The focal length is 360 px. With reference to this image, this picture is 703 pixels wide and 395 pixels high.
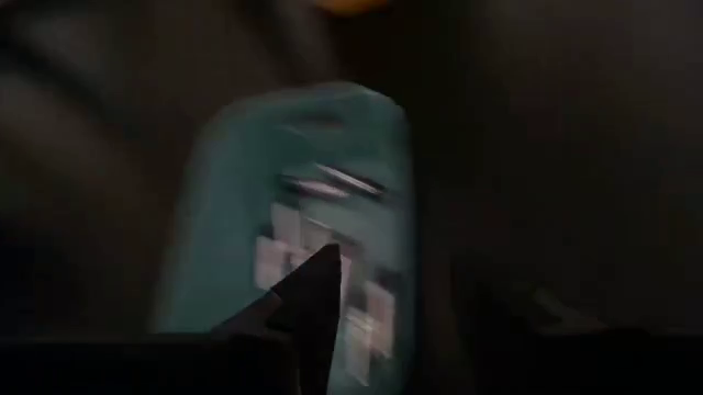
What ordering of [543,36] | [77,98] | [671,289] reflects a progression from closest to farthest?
1. [671,289]
2. [543,36]
3. [77,98]

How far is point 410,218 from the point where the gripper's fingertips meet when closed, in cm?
10.8

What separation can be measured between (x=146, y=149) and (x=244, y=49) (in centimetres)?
13.1

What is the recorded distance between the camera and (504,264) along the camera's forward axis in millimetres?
191

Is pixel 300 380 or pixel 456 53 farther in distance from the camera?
pixel 456 53

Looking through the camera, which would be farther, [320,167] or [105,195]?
[105,195]

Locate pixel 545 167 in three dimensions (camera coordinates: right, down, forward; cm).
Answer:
(11.2, -1.9, 20.9)

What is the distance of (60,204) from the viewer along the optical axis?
31.8cm

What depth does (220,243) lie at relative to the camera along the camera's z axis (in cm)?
19.2

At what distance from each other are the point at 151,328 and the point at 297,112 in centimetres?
17.0

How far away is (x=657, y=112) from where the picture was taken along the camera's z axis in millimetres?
205

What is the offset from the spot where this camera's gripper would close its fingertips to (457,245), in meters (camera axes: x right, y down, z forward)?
(0.047, 0.007, 0.092)

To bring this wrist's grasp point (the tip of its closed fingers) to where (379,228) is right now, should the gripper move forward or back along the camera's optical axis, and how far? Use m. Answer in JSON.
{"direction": "forward", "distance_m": 0.106}

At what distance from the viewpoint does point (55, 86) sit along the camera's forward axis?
42.2 centimetres

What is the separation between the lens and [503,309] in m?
0.070

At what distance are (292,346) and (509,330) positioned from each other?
4.2 centimetres

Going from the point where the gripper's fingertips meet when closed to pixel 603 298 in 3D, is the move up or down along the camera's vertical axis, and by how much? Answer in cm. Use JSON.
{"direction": "down", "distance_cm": 2.9}

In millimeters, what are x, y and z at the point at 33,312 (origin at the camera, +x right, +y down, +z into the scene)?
(-242, 85, 268)

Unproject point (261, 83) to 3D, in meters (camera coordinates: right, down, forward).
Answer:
(-0.082, -0.102, 0.316)

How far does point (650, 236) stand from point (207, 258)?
0.224m

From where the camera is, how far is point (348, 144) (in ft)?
0.715

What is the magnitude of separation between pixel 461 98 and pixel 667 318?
0.166m

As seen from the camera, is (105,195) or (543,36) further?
(105,195)

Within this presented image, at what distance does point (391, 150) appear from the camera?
0.663 ft

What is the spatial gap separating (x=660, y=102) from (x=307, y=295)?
24.3cm

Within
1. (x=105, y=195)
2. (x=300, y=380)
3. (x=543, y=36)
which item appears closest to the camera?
(x=300, y=380)

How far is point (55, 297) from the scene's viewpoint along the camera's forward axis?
0.269 metres
